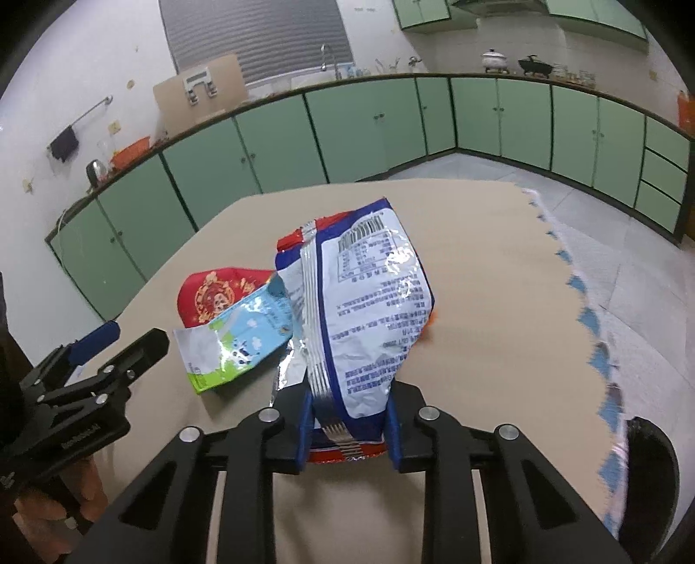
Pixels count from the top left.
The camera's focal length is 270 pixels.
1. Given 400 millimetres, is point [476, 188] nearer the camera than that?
Yes
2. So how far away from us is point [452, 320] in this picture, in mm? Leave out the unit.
176
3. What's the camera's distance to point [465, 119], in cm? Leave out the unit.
176.9
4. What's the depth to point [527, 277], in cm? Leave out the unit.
18.2
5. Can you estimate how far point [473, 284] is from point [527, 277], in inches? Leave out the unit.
1.9
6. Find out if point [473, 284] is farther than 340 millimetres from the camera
No
